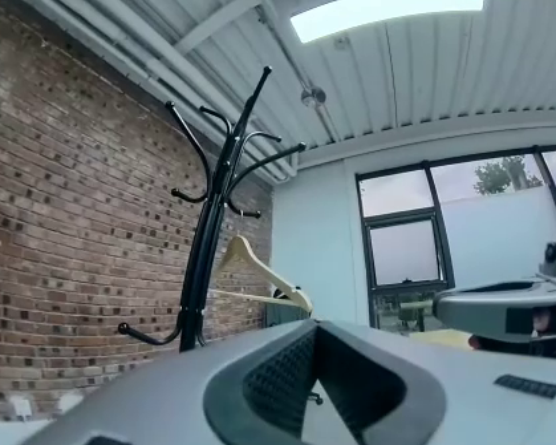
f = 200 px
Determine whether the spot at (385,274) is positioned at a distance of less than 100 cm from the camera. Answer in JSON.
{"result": false}

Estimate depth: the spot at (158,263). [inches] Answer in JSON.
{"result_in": 53.3}

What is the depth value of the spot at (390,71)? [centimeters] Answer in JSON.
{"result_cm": 135.2}

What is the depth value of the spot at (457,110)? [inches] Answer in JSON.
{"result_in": 61.2}

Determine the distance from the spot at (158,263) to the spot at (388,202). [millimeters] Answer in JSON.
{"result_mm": 2400}

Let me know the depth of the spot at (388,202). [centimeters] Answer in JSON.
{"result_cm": 218.7}

